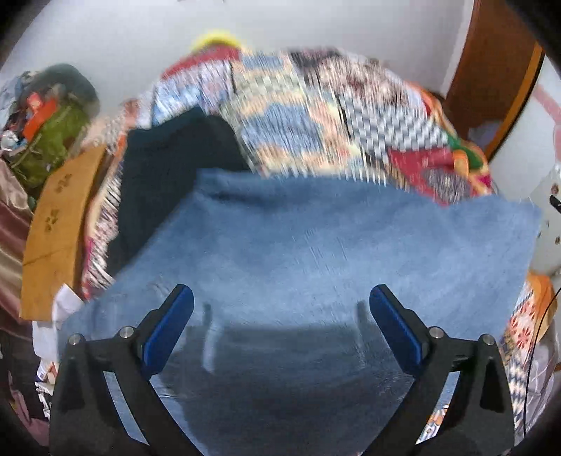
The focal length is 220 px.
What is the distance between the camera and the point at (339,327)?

127 millimetres

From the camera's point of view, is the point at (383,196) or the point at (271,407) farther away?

the point at (383,196)

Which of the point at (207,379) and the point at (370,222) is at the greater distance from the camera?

the point at (370,222)

